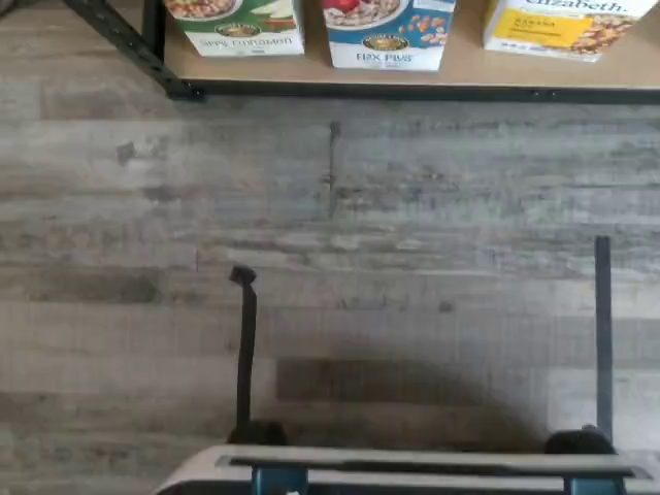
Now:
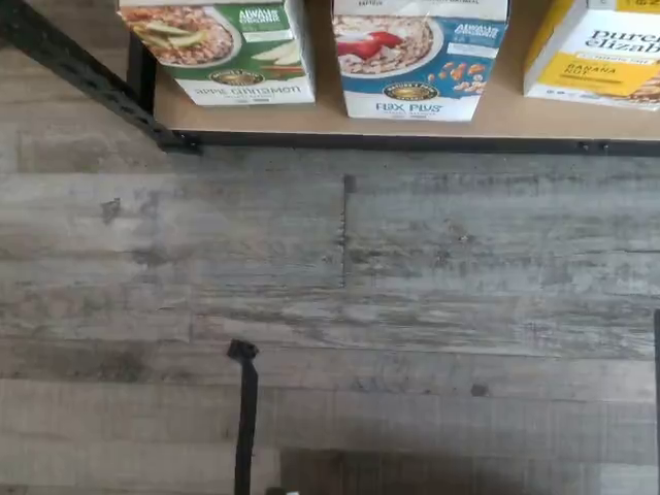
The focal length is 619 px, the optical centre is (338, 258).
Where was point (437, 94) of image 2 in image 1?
[408, 44]
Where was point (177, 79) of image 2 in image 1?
[187, 32]
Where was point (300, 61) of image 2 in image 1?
[292, 15]
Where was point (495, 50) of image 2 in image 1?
[452, 4]
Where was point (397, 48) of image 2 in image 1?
[372, 3]
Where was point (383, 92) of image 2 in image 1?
[362, 42]
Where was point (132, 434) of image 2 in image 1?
[147, 348]
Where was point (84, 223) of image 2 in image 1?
[101, 165]
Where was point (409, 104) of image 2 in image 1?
[385, 54]
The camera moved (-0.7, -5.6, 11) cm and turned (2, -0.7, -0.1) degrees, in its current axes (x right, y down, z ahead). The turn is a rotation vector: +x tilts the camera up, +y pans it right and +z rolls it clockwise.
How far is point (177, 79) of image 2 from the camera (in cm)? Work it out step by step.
Match in image 1: (187, 32)
Lens distortion: small
Without the rotation = (187, 32) rotated by (-2, 0.7, 0.1) degrees = (197, 57)
Disparity in y = 57 − 79 = -22 px
Pixels from centre = 57 − 258 = -201 px
Depth = (focal length × move down − pixels from centre × move ahead) / disparity = (619 × (-5.6) − (-201) × 11) / (-22) = (-3466.4 − (-2211)) / (-22) = -1255.4 / (-22) = 57.1 cm
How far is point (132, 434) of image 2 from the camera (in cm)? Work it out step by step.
Match in image 1: (147, 348)
Lens distortion: small
Without the rotation = (147, 348) rotated by (-2, 0.7, 0.1) degrees = (154, 369)
Disparity in y = 369 − 434 = -65 px
Pixels from centre = 369 − 258 = 111 px
Depth = (focal length × move down − pixels from centre × move ahead) / disparity = (619 × (-5.6) − 111 × 11) / (-65) = (-3466.4 − 1221) / (-65) = -4687.4 / (-65) = 72.1 cm
